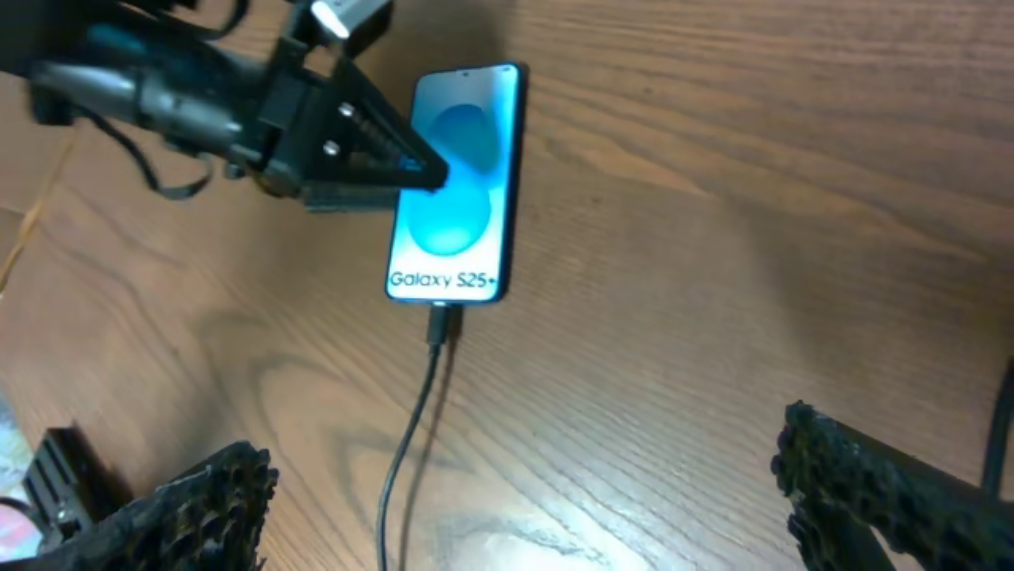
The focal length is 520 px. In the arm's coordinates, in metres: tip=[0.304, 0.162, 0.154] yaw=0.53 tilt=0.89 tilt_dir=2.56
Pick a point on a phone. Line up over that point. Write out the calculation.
Phone: at (449, 267)
Where the gripper would land: (677, 471)
Gap right in the image ≈ -0.119 m
Gap up in the image ≈ 0.115 m
Image right, in the arm's axes = (cos(yaw), sin(yaw)) = (cos(0.53), sin(0.53)) = (0.863, 0.506)
Image up, in the arm's axes = (-sin(yaw), cos(yaw)) = (-0.506, 0.863)
Move = gap right * image right + gap up * image up = -0.119 * (0.863, 0.506) + 0.115 * (-0.506, 0.863) = (-0.161, 0.039) m
Target = tip + move = (0.304, 0.162) + (-0.161, 0.039) = (0.143, 0.201) m
Length of the move = sqrt((-0.161)^2 + 0.039^2) = 0.166 m
Lined up already (within 0.02 m)? 0.166 >= 0.02, so no
